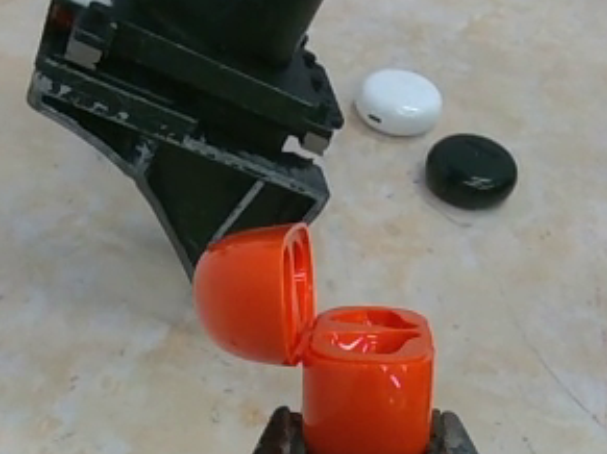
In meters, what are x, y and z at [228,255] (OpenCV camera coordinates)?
(-0.011, 0.004, 0.123)

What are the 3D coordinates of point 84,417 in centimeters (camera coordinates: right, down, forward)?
(-8.4, 7.3, 31.3)

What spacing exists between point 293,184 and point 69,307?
129 mm

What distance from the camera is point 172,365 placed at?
1.099 feet

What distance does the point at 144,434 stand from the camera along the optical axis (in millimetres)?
309

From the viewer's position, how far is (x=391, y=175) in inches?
17.55

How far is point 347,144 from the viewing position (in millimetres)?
464

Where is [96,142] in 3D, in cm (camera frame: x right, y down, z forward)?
(-6.5, -2.6, 27.0)

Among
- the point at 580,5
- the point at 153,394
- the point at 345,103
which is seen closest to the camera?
the point at 153,394

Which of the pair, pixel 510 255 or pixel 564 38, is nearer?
pixel 510 255

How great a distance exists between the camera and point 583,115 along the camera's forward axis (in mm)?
513

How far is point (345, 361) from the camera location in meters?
0.115

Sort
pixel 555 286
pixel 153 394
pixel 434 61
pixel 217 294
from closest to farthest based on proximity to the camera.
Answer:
pixel 217 294 → pixel 153 394 → pixel 555 286 → pixel 434 61

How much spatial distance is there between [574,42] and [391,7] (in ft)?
0.436

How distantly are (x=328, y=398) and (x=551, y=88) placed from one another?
18.14 inches

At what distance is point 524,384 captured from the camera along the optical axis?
343mm

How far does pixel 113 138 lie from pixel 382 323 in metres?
0.162

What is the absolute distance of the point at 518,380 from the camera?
34.4cm

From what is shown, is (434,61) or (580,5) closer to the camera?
(434,61)

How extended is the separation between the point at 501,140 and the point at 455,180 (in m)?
0.074

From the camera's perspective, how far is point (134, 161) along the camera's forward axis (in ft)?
0.905

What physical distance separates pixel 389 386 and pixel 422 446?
0.013 metres

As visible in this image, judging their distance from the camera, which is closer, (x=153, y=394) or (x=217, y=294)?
(x=217, y=294)
